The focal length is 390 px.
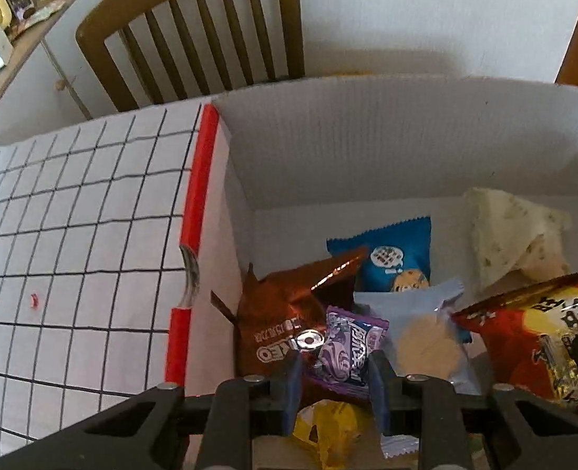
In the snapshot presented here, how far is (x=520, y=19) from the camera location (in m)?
0.842

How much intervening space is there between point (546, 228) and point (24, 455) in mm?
268

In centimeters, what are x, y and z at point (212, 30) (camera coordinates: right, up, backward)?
(-17.5, 44.1, -75.8)

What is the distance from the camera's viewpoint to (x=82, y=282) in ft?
0.964

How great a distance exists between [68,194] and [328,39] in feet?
2.810

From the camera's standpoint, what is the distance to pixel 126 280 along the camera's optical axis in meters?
0.287

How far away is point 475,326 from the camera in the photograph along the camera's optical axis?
0.601ft

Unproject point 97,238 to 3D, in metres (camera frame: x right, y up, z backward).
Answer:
(-0.166, 0.000, -0.313)

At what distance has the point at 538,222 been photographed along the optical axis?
0.694ft

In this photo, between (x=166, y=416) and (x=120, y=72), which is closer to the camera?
(x=166, y=416)

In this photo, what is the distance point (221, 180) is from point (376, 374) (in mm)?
131

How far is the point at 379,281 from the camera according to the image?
0.213 meters

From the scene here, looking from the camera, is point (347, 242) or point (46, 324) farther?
point (46, 324)

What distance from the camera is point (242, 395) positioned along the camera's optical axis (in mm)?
91

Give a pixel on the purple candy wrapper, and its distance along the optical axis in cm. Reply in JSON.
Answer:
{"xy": [347, 347], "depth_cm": 14.8}

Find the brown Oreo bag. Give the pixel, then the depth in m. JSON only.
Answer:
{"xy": [281, 320], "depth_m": 0.196}

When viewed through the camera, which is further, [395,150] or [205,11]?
[205,11]

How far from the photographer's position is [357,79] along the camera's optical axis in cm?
20.1

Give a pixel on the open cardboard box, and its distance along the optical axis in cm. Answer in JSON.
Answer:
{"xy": [408, 147], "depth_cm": 23.8}

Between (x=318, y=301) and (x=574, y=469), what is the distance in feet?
0.516
